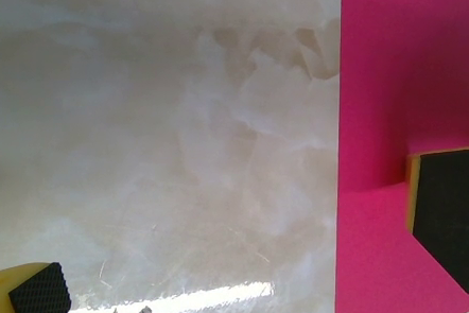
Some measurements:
According to the camera on the gripper, do we move up or down to point at the pink sheet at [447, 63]? Answer in a sentence.
Move up in the image.
What forward advance puts the fingertips level with the pink sheet in centimetres? Roughly is fine. Answer in a sentence.
It's 14cm.
Is the target, the pink sheet, left or right of where the fingers are? Tell me briefly.
Should be right.
